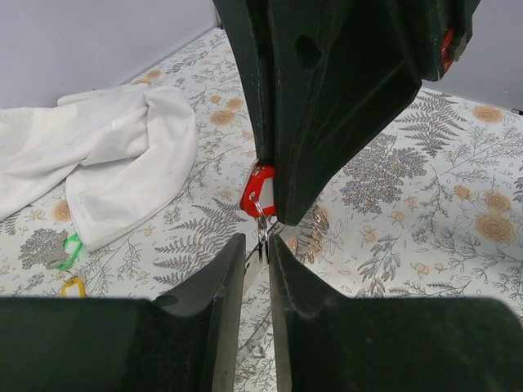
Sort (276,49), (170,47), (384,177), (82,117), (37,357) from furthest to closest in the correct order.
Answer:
(170,47) → (82,117) → (384,177) → (276,49) → (37,357)

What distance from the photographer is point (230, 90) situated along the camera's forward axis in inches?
22.36

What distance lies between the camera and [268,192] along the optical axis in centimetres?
13.1

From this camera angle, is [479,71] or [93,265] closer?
[93,265]

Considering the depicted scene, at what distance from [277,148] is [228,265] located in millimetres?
46

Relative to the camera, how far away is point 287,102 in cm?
10.3

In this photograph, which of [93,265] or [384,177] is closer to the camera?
[93,265]

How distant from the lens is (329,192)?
410 mm

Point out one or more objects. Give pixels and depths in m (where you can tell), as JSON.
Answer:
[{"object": "red-headed key", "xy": [259, 190], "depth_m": 0.126}, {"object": "keyring", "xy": [262, 231]}]

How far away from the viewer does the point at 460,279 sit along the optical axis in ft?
1.072

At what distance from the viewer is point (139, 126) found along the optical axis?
0.450m

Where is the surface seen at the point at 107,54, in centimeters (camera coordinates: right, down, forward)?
(-29.1, -27.2, 58.7)

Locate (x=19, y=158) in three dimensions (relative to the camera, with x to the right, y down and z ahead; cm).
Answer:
(-35.8, -6.1, 46.1)

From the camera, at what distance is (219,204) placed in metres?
0.411

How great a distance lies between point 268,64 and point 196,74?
1.831ft

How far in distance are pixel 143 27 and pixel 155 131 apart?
11.86 inches

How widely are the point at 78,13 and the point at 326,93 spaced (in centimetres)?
59.3

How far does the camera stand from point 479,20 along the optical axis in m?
0.491
